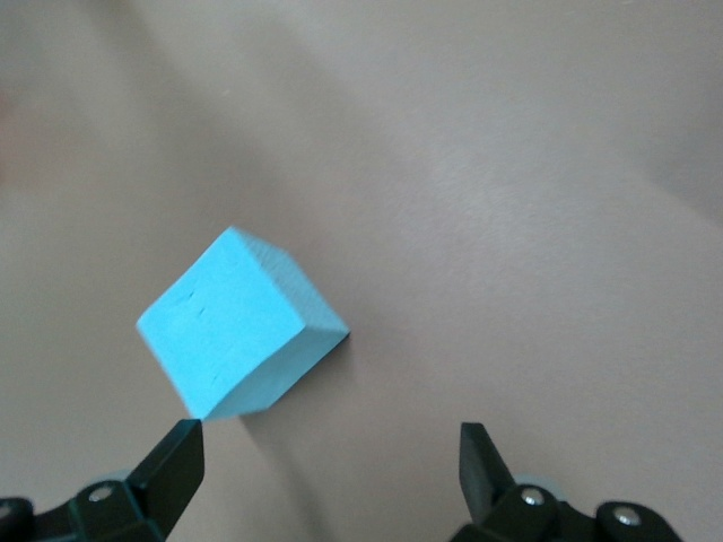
Side of the small sky-blue foam cube seen at (240, 328) with respect to the end effector: left or right?
left

The small sky-blue foam cube seen at (240, 328) relative to the end effector axis, up/down, as seen from the wrist camera (cm)? Leave out the unit. Use signs: + is up.
3.3

Please estimate how far the small sky-blue foam cube seen at (240, 328) lies ahead of the gripper tips along its pointing axis. Give it in cm. Leave out the unit.
2.8

